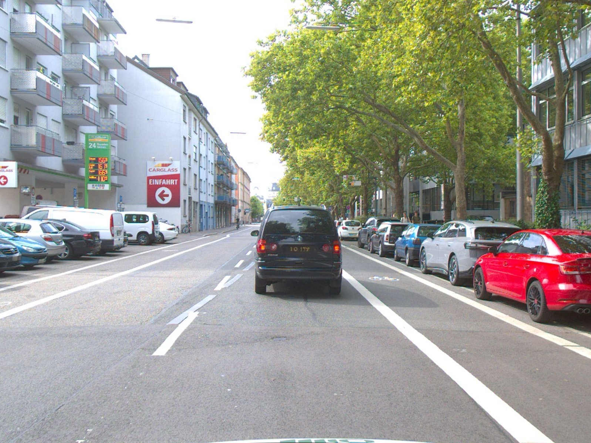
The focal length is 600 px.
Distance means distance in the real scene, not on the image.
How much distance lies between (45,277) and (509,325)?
12.1 metres

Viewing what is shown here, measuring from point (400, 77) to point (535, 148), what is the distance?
7290mm

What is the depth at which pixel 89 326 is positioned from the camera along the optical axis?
27.2ft

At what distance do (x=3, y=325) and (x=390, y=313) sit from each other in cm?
585

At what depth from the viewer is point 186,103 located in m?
58.0

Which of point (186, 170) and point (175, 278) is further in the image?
point (186, 170)

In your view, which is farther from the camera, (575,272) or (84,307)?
(84,307)

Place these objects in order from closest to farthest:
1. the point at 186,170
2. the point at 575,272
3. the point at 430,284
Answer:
the point at 575,272 < the point at 430,284 < the point at 186,170

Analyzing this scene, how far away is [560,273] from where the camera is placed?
8.95 meters

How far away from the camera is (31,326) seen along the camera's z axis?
8358 millimetres

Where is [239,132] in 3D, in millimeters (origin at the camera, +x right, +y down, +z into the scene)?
(-4754, -7269, 51010)

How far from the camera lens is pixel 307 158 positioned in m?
60.5

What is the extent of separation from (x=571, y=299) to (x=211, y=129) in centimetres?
6930

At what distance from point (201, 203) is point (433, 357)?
208 feet

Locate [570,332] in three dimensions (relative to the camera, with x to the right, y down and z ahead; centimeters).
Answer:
(387, 149, 841)

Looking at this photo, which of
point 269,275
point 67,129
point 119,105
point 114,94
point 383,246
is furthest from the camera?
point 119,105

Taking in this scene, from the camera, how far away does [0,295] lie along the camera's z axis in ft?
40.0

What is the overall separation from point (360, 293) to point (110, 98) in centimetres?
3948

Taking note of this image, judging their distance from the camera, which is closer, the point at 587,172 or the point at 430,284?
the point at 430,284

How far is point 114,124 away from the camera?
1824 inches

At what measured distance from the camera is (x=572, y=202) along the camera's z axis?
26.9 metres

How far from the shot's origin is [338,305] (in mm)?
10467

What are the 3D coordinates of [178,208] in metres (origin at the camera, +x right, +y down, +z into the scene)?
(-10.72, -1.14, 54.68)
